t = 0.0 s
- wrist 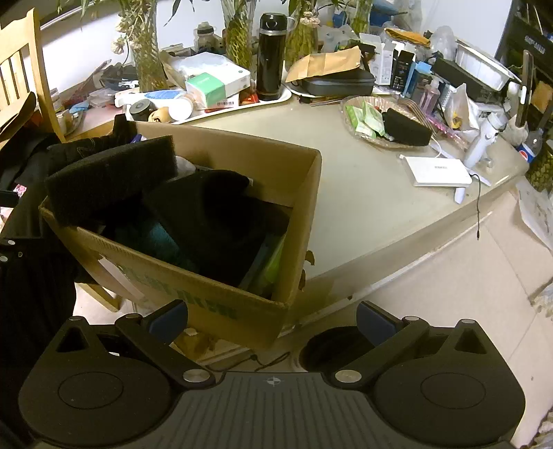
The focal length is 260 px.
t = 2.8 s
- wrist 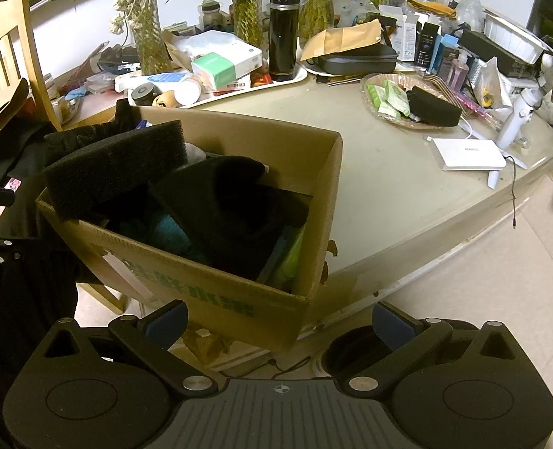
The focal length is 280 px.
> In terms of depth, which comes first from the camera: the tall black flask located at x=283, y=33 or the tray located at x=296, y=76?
the tall black flask
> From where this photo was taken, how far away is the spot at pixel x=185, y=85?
20.3 in
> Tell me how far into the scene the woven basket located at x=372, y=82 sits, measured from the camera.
23.6 in
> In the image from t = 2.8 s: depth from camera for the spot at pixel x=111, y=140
7.9 in
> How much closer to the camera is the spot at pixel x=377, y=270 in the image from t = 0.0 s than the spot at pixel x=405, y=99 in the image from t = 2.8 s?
2.8 in
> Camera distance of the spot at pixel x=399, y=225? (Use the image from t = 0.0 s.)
16.7 in
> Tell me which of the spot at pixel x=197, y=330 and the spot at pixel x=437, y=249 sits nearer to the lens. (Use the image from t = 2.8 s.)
the spot at pixel x=197, y=330
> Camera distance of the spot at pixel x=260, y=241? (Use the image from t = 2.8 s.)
9.3 in
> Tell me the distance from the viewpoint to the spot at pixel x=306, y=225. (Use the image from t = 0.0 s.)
7.5 in
